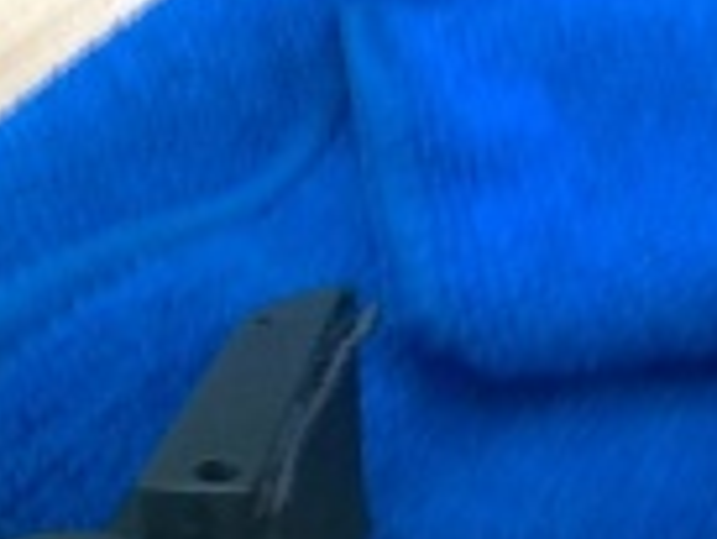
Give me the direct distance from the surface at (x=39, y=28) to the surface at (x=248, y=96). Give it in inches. 1.8 in.
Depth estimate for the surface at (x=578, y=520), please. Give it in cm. 10.2 cm.
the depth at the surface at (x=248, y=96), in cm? 14.4 cm.
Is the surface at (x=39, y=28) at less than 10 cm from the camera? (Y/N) N.
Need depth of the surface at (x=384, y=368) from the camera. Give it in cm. 11.8 cm.
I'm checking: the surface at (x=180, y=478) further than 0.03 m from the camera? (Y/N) Y.
